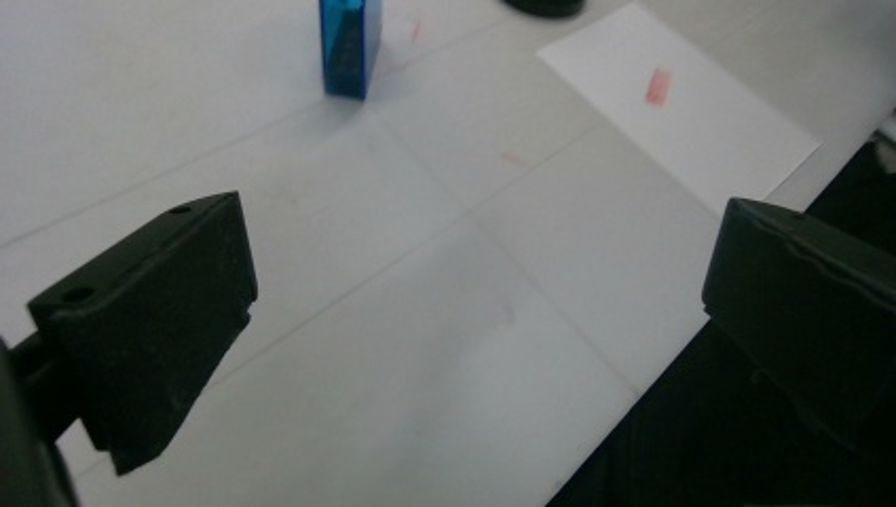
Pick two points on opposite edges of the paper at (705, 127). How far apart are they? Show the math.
Actual span ≈ 14.7 cm
Endpoints: (584, 30), (777, 184)
Span in the image = √((777 − 584)² + (184 − 30)²) = 247 px
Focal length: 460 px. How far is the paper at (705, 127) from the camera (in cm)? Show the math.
Distance from the camera = focal length × actual span / span in the image = 460 × 14.7 / 247 = 27.4 cm
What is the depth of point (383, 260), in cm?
19.4
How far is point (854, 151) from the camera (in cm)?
28.2
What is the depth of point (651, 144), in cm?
25.3
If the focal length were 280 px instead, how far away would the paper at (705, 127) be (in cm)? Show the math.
Distance from the camera = focal length × actual span / span in the image = 280 × 14.7 / 247 = 16.7 cm
